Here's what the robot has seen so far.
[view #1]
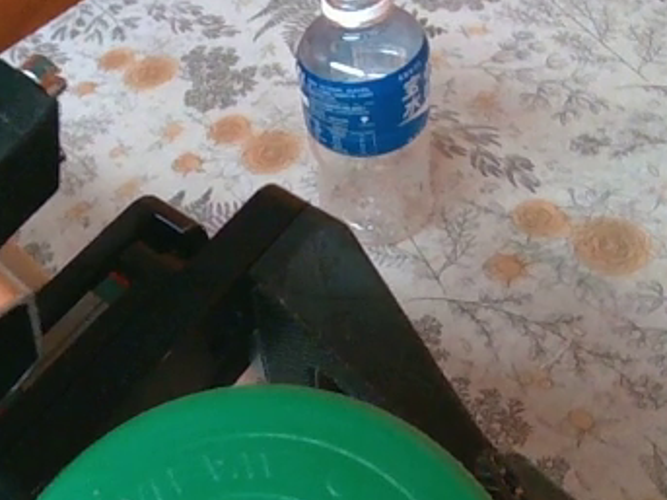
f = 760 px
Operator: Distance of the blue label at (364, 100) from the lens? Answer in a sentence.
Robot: The blue label at (364, 100) appears at a camera distance of 34.6 centimetres.
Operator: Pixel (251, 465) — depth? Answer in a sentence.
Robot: Relative to the camera, pixel (251, 465) sits at a depth of 6.4 centimetres.
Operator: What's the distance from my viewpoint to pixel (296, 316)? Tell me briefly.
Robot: Measured from the camera, pixel (296, 316) is 12.0 centimetres away.
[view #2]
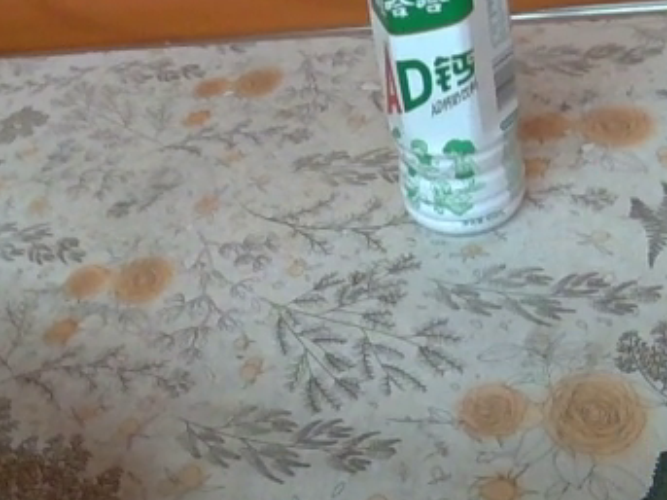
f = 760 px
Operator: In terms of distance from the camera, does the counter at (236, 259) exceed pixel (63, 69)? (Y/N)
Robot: N
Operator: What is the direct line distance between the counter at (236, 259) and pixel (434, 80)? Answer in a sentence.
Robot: distance from the counter at (236, 259) to pixel (434, 80) is roughly 16.3 centimetres
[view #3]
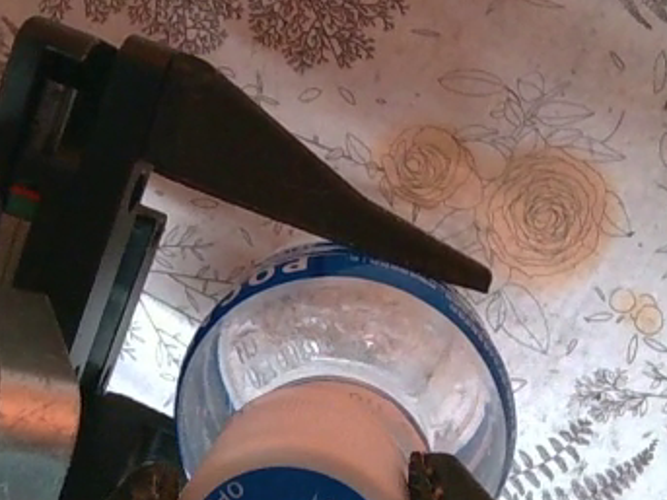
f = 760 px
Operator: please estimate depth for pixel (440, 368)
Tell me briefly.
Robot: The range from the camera to pixel (440, 368) is 13.7 centimetres.
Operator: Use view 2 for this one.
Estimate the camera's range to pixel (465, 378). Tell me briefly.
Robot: The picture puts pixel (465, 378) at a depth of 35.0 centimetres.
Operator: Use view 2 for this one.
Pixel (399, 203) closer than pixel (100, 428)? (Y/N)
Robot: N
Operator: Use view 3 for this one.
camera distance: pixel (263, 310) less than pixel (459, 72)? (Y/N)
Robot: Y
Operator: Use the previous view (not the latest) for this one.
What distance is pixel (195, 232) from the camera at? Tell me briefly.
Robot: The distance between the lens and pixel (195, 232) is 46.7 centimetres.
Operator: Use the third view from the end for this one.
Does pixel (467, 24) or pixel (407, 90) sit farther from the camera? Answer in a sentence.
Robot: Between pixel (467, 24) and pixel (407, 90), the object deeper in the scene is pixel (467, 24).
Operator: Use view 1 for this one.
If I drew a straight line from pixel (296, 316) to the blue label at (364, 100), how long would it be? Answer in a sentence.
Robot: The vector from pixel (296, 316) to the blue label at (364, 100) has a length of 24.1 centimetres.
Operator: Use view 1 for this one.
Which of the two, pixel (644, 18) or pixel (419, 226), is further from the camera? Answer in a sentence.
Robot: Out of pixel (644, 18) and pixel (419, 226), the one further from the camera is pixel (644, 18).
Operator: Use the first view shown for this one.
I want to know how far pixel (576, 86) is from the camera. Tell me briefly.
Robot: The z-distance from the camera to pixel (576, 86) is 49.2 centimetres.
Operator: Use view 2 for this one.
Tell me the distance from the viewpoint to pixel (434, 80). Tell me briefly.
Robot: Pixel (434, 80) has a depth from the camera of 34.4 centimetres.
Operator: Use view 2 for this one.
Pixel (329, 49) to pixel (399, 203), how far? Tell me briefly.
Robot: The distance separating pixel (329, 49) and pixel (399, 203) is roughly 19.6 centimetres.
